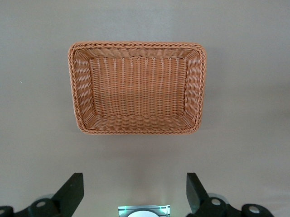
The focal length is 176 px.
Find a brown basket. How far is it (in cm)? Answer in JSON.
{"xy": [136, 88], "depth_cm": 51.2}
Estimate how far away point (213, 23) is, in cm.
46.9
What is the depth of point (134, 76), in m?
0.501
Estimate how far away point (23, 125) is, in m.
0.542
